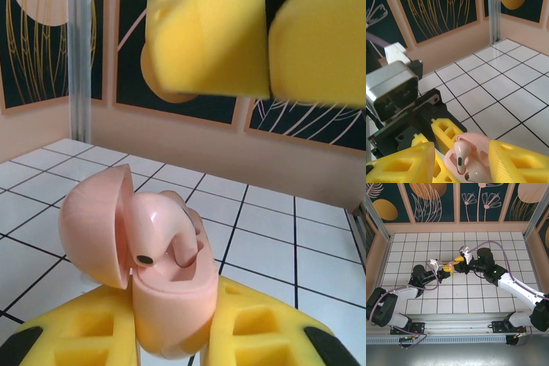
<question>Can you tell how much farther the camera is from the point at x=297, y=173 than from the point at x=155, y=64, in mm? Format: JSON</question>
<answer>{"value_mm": 637}</answer>
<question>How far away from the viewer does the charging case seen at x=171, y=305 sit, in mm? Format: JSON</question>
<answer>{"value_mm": 62}</answer>
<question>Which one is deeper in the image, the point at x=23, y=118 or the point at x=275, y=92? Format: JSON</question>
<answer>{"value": "point at x=23, y=118"}</answer>
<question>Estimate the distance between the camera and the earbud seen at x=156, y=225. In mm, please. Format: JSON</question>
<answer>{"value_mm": 63}</answer>
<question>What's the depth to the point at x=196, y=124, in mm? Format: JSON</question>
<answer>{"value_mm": 745}</answer>
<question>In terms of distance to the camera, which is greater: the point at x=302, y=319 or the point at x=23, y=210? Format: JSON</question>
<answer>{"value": "point at x=23, y=210"}</answer>
